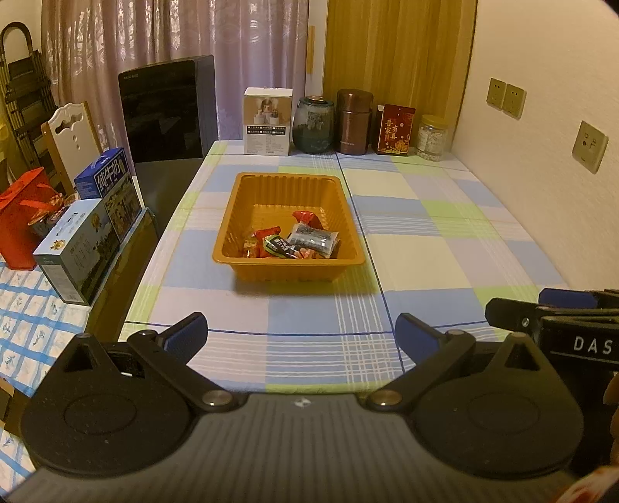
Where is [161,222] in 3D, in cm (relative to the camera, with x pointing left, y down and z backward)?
(62.6, -9.8, -118.0)

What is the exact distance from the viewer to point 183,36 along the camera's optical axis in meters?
1.268

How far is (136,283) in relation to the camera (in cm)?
97.6

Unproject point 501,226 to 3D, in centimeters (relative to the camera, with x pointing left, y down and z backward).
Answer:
(-50.3, -4.5, -59.9)

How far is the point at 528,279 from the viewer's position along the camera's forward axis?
0.456 metres

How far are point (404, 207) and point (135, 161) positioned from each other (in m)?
0.994

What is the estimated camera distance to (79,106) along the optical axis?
1029 mm

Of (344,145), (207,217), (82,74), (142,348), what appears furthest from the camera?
(82,74)

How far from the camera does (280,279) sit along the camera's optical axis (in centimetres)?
44.3

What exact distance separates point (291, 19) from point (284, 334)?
1.661 m

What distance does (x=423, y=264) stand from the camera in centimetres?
48.9

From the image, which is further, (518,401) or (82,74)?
(82,74)

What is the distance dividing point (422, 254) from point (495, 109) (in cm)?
58.5

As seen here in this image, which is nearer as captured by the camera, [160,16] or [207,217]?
[207,217]

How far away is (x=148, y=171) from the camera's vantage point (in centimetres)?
101.6

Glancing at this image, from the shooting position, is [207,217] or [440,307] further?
[207,217]

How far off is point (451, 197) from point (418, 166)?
17.7 cm

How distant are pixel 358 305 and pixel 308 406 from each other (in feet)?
1.225

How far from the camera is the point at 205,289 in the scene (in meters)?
0.422

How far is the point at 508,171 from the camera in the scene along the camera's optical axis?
0.651 m

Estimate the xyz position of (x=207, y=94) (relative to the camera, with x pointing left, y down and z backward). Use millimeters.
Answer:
(364, -576, -964)

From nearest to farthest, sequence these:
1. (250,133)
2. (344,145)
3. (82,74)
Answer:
(250,133) → (344,145) → (82,74)

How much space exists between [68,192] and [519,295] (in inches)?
65.47
